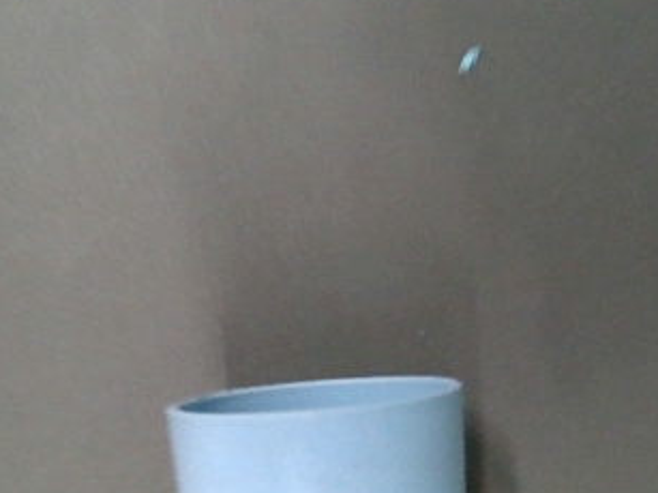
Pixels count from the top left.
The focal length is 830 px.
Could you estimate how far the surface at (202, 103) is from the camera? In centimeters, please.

28

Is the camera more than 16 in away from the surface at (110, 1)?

no

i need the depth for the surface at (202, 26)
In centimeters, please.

28

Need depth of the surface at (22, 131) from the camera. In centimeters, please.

28

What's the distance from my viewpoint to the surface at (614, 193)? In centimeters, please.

27

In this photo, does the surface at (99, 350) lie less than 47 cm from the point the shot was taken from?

yes

